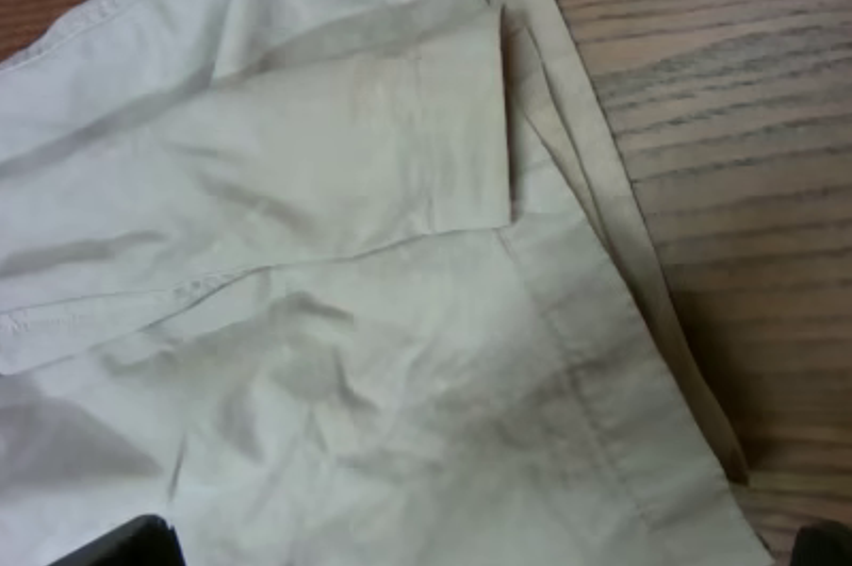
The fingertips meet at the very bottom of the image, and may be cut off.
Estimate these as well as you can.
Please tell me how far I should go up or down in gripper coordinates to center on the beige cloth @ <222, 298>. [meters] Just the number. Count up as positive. -0.038
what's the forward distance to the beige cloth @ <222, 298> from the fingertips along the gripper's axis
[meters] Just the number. 0.172
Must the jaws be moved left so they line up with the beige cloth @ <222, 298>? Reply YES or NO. YES
